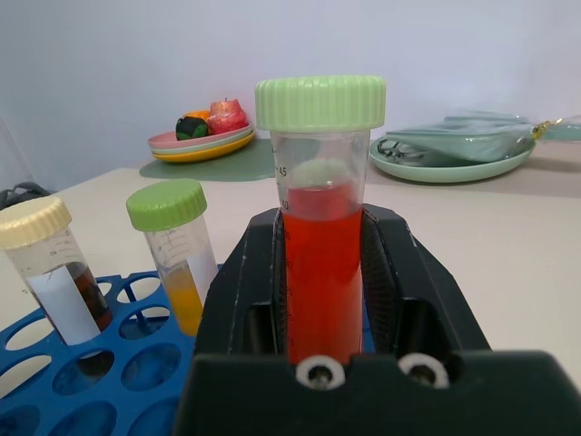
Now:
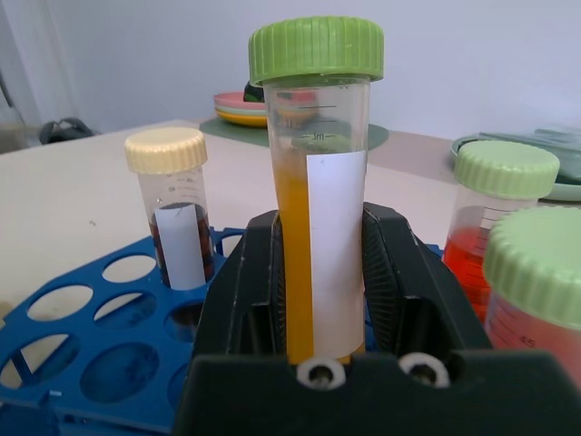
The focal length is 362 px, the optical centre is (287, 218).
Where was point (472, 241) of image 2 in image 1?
hidden
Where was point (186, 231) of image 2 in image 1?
[64, 291]
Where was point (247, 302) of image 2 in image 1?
on the gripper
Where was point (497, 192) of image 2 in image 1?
hidden
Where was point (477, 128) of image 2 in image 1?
[395, 125]
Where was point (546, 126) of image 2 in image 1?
[453, 113]
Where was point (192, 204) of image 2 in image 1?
[66, 266]
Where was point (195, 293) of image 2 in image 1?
[88, 345]
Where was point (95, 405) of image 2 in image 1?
out of view
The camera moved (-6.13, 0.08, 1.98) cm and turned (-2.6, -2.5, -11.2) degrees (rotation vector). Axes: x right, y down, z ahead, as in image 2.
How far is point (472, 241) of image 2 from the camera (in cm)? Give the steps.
Match in image 1: hidden, so can't triangulate
Depth by eye ≈ 14.7 cm
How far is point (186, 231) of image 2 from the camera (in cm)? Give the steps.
Match in image 1: (64, 291)
Lens distortion: small
With the camera's turn undone = (64, 291) rotated by (2.6, 2.5, 11.2) degrees = (78, 231)
Shift in x = 78 - 186 = -108 px
Pixels from centre = 78 - 287 = -209 px
Depth = (focal length × move right - pixels from centre × move ahead) / shift = (362 × (-6.13) - (-209) × 1.98) / (-108) = (-2219.06 - (-413.82)) / (-108) = -1805.24 / (-108) = 16.7 cm
